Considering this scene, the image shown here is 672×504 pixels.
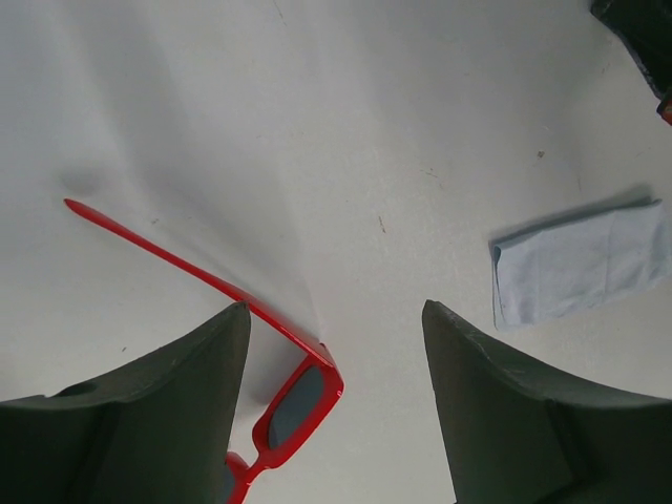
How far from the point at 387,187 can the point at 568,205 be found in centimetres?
12.3

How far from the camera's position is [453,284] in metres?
0.250

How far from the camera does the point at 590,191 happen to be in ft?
0.841

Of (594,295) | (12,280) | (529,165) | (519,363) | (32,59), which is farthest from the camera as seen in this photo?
(594,295)

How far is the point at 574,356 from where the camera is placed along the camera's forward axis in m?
0.298

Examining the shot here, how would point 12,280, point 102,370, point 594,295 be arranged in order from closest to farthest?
point 12,280, point 102,370, point 594,295

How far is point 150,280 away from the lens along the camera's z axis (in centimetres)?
20.4

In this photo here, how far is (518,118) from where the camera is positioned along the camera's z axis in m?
0.228

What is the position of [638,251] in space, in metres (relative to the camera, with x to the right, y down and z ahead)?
(0.208, -0.003, 0.282)

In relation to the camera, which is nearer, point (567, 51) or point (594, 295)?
point (567, 51)

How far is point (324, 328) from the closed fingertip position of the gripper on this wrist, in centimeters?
9.1

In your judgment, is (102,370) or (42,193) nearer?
(42,193)

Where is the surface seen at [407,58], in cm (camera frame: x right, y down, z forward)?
(3.4, -9.8, 20.2)

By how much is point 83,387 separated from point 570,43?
268 millimetres

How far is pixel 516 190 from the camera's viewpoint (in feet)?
0.792

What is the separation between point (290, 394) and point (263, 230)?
0.099 meters

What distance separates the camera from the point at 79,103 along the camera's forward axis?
0.174 m

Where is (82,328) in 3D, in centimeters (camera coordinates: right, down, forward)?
(-12.8, 3.6, 20.2)

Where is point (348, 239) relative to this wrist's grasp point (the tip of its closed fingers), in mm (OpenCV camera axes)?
(6, -26, 74)

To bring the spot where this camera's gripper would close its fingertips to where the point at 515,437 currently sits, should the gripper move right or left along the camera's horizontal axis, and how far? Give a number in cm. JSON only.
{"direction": "right", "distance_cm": 3.4}

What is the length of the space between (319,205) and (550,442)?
0.548 feet

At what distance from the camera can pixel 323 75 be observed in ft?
0.639

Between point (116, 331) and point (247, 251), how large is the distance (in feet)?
0.255

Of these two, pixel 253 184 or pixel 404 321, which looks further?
pixel 404 321

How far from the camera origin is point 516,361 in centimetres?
9.0

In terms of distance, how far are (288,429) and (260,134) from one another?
15.6 centimetres

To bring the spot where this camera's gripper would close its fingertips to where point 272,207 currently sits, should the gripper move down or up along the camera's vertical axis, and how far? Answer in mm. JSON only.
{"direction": "up", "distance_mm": 42}
